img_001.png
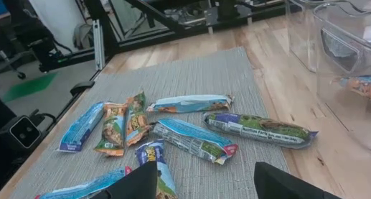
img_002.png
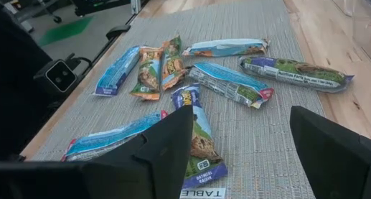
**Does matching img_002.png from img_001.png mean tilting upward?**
No.

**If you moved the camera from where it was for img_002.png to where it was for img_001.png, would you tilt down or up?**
Up.

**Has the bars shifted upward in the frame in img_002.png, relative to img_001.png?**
Yes.

